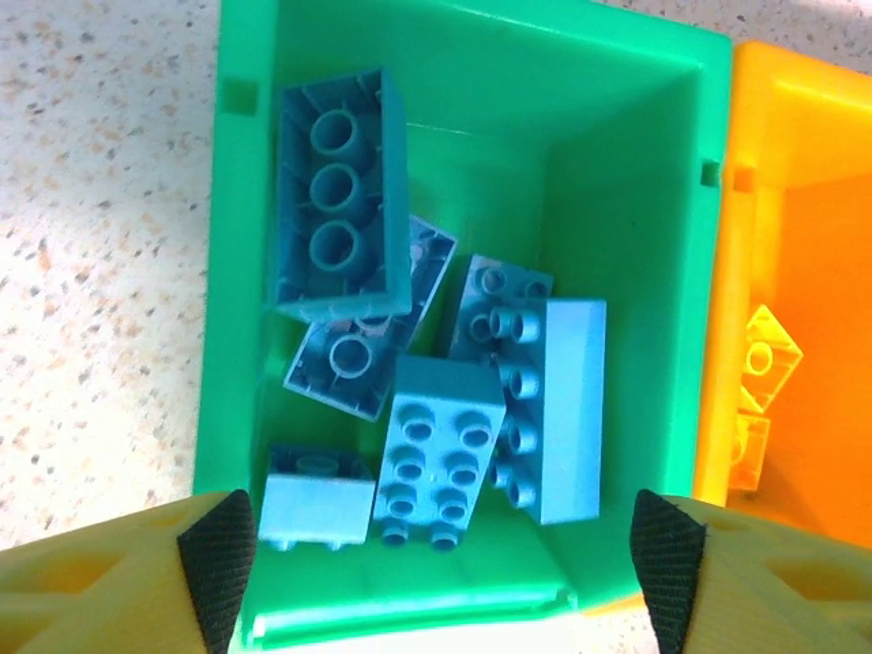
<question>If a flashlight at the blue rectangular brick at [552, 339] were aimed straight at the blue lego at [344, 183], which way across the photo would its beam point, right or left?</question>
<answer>Left</answer>
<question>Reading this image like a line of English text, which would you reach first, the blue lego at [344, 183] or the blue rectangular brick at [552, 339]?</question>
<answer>The blue lego</answer>
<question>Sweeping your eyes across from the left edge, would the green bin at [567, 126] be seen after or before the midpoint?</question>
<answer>After</answer>
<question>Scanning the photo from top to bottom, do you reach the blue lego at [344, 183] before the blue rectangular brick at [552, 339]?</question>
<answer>Yes</answer>
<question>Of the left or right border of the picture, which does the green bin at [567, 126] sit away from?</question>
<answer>Left</answer>
